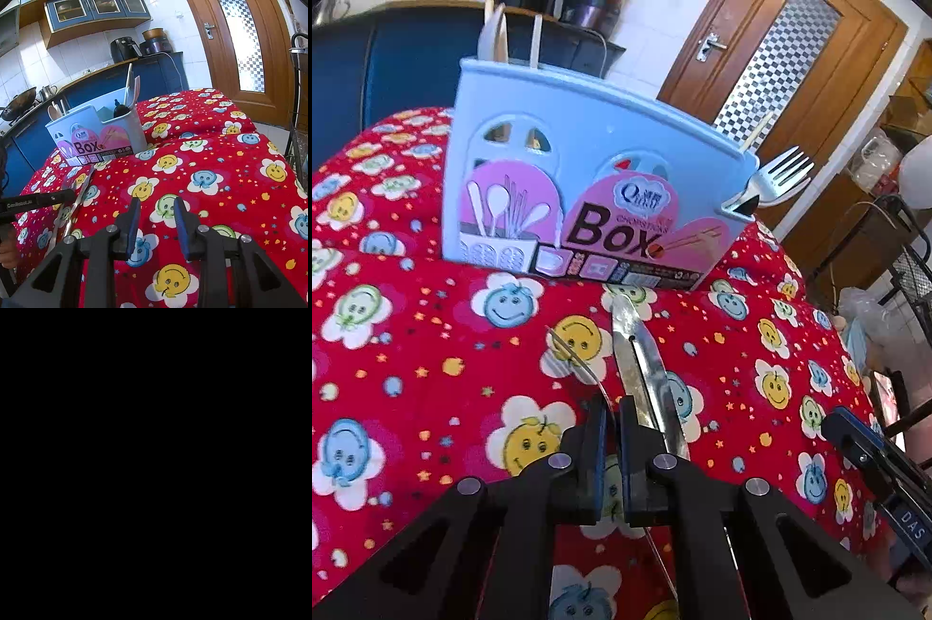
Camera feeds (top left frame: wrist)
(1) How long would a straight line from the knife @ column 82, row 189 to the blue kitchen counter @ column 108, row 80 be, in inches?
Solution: Somewhere around 33.7 in.
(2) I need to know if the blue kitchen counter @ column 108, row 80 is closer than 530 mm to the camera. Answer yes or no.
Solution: No.
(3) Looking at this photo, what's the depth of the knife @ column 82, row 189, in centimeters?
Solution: Around 20.4 cm.
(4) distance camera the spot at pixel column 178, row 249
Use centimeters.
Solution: That's 10.0 cm.
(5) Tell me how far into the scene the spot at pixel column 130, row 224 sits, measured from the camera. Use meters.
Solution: Around 0.083 m.
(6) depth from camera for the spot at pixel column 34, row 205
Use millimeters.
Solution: Roughly 112 mm from the viewpoint.
